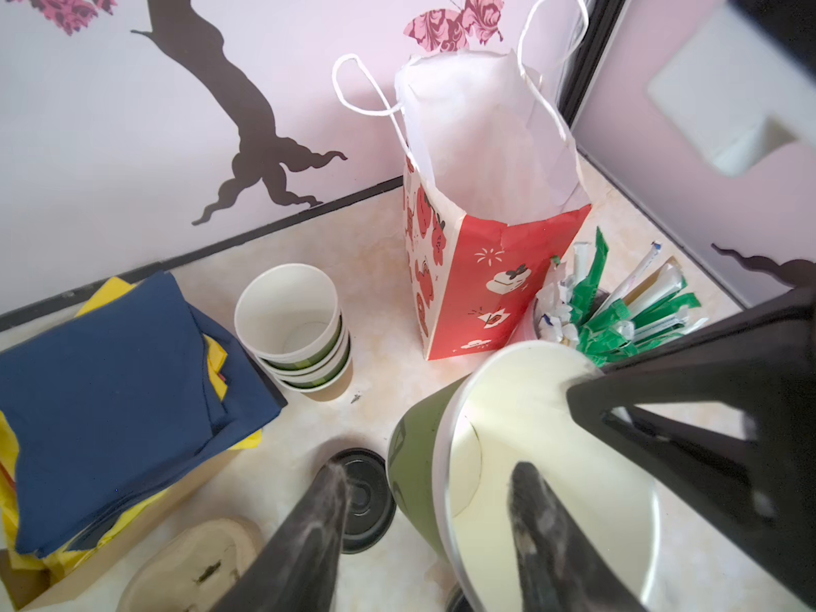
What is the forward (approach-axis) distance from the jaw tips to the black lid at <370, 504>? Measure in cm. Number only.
15.4
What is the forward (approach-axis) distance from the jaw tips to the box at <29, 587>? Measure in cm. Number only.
10.3
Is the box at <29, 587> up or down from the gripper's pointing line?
down
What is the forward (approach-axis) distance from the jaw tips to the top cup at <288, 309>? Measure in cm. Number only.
24.7
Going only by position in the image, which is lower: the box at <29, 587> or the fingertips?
the box at <29, 587>
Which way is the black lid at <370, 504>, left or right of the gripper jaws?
left
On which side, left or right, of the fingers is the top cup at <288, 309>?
left
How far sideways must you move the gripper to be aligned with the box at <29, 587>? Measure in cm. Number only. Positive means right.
-34.3
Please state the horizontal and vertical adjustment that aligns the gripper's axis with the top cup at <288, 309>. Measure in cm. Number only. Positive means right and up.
[-13.6, -8.5]
